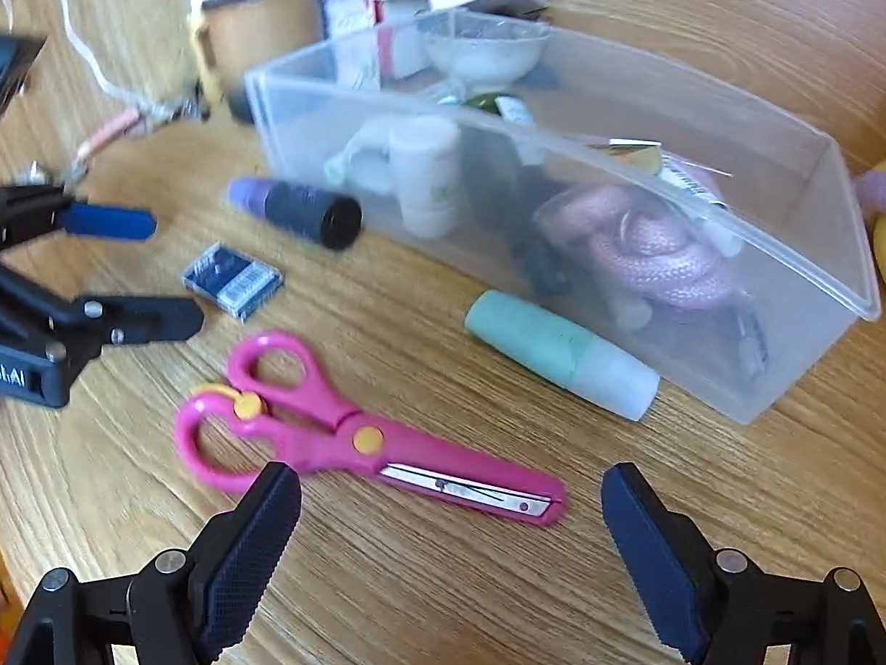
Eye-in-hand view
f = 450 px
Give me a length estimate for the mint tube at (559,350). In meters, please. 0.071 meters
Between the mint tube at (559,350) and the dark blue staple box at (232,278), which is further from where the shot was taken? the dark blue staple box
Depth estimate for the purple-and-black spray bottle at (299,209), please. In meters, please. 0.180 meters
